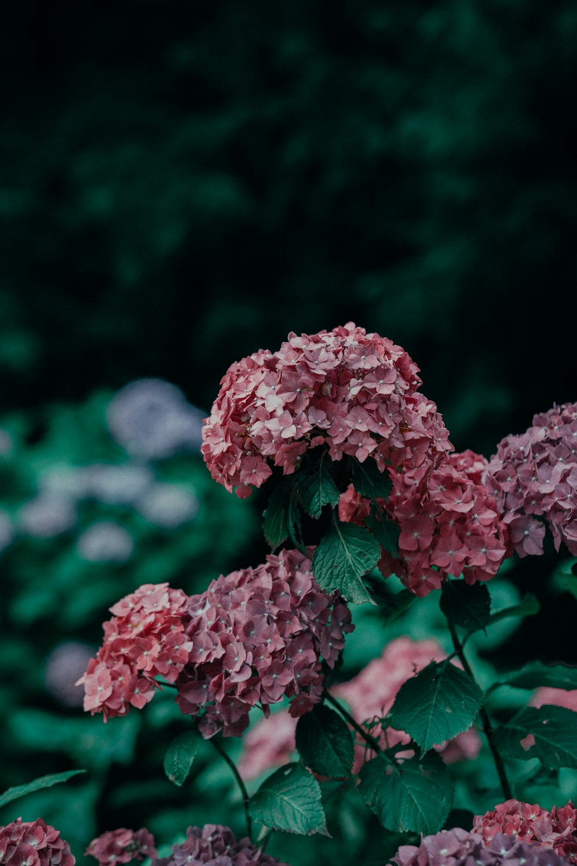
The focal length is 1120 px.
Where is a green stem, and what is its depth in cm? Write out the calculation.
Pixel: (483, 719)
Opposite edges: (447, 620), (509, 798)
Size in pixels = sqrt((509 - 447)**2 + (798 - 620)**2) = 188 px
Physical size ~ 14.7 cm
Distance = focal length * physical size / size in pixels = 1120 * 14.7 / 188 = 87.6 cm
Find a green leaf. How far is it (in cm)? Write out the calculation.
Pixel: (436, 704)
Opposite edges: (397, 728), (473, 680)
Size in pixels = sqrt((473 - 397)**2 + (728 - 680)**2) = 90 px
Physical size ~ 6.5 cm
Distance = focal length * physical size / size in pixels = 1120 * 6.5 / 90 = 80.9 cm
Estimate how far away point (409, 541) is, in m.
0.797
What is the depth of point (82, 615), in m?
1.245
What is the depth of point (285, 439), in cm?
74.0
